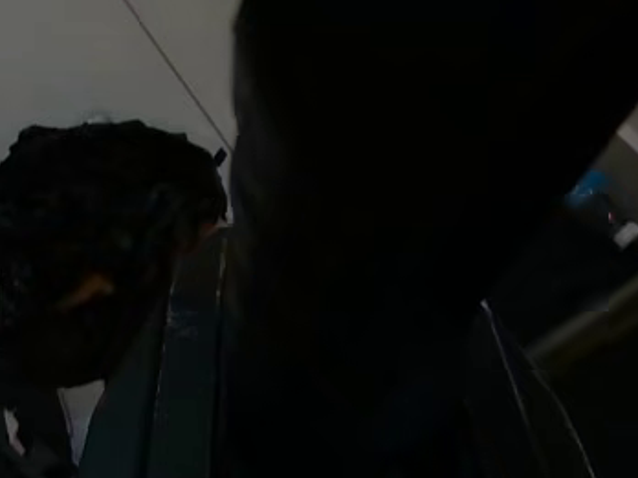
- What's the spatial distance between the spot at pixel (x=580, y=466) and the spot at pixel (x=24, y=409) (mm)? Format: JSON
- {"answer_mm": 709}
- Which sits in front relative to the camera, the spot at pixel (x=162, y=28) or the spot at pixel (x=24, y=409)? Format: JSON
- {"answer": "spot at pixel (x=24, y=409)"}
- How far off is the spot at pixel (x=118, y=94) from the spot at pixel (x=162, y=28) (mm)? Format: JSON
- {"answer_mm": 116}
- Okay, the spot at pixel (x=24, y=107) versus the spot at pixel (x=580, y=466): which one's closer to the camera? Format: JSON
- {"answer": "spot at pixel (x=580, y=466)"}
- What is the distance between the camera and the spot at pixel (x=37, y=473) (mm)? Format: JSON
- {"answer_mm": 676}
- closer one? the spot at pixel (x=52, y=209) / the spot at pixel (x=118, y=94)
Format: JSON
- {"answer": "spot at pixel (x=52, y=209)"}
